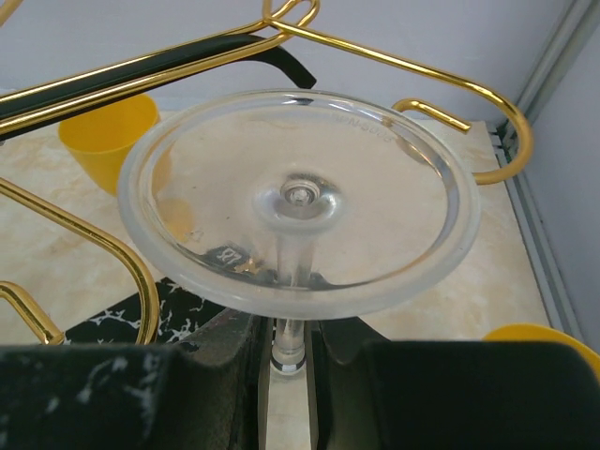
Find the distance between point [455, 144] and the camera. -> 52.3 centimetres
Depth estimate for point [82, 22], please. -> 50.3 centimetres
What's the depth of point [262, 146] in this frame? -> 14.4 centimetres
Distance from camera to point [516, 94]: does it exceed 93 centimetres? -> no
Determine whether point [402, 82] is positioned at a distance of less than 90 centimetres from the camera. -> yes
Work out how far point [82, 22] is from point [402, 82]. -> 45.8 centimetres
